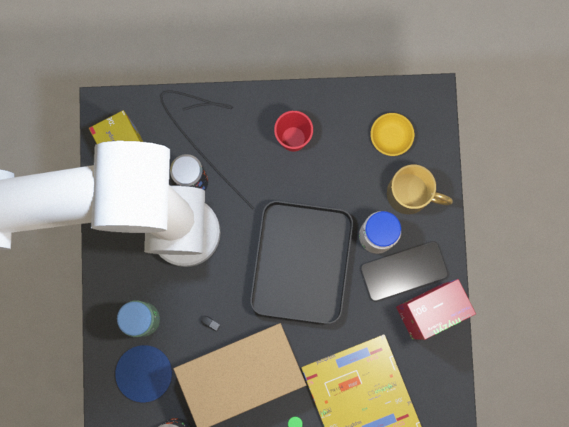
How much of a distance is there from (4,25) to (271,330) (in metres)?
1.492

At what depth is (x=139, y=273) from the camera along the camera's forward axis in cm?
172.9

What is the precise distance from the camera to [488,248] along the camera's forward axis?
262.9 centimetres

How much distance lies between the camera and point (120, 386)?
5.583ft

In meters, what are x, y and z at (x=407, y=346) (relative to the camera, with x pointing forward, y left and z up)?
(1.714, -0.213, -0.231)

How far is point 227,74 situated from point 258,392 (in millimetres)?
1272

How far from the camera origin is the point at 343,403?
1687mm

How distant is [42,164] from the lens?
2657 millimetres

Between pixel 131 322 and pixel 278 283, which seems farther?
pixel 278 283

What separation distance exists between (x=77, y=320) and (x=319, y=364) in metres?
1.097

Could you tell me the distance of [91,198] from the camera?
46.72 inches

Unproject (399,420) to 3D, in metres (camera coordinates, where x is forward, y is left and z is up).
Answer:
(1.684, -0.196, -0.353)

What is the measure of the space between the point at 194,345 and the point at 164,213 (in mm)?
571

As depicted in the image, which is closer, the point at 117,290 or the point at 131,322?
the point at 131,322

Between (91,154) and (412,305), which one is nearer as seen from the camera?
(412,305)

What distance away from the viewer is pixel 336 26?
270.2cm

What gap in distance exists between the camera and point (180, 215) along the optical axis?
1392 millimetres

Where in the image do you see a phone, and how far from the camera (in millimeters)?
[404,271], 1721 millimeters
